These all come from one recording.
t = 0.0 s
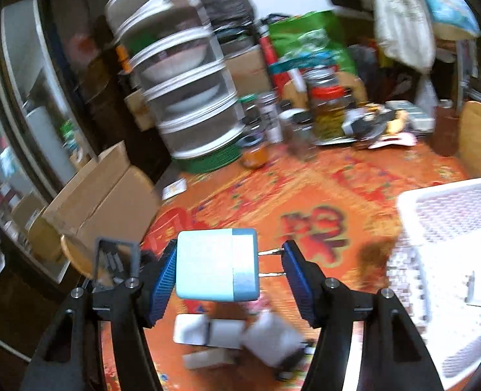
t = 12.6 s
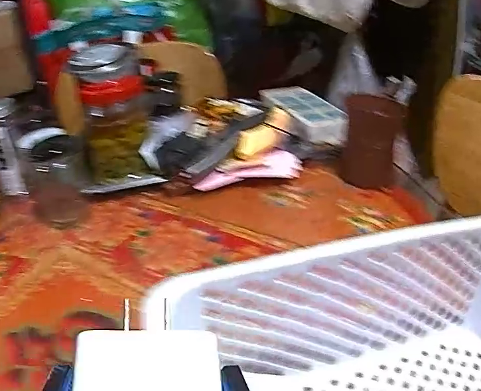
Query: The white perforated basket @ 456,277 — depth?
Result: 0.306 meters
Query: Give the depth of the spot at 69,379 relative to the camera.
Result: 0.094 meters
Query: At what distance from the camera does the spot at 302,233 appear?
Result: 0.480 meters
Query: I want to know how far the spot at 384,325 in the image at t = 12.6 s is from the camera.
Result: 0.305 meters
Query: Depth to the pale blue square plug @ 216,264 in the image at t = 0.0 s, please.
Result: 0.099 meters
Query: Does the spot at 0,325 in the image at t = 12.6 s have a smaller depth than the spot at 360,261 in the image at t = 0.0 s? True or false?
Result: False
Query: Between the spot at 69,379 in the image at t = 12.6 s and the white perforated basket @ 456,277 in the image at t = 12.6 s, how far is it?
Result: 0.313 meters
